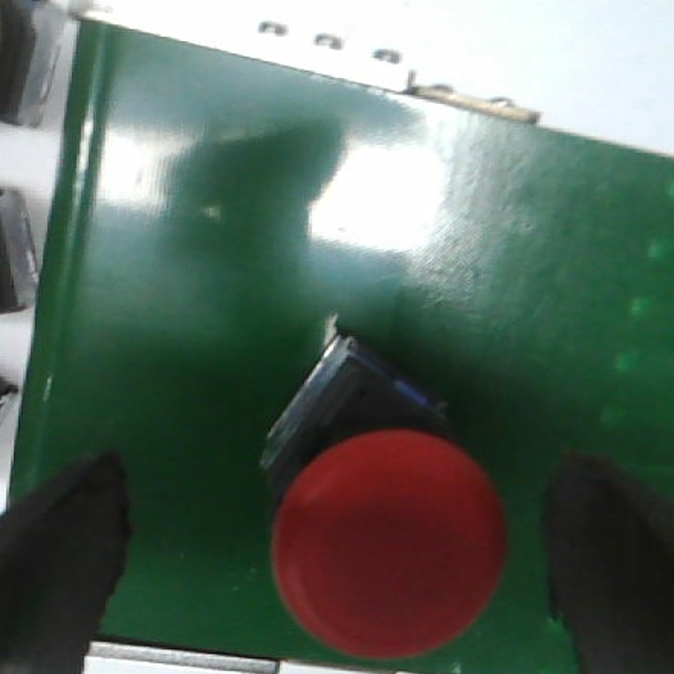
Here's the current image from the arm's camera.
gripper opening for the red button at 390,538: 4.5 centimeters
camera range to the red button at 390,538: 14.0 centimeters
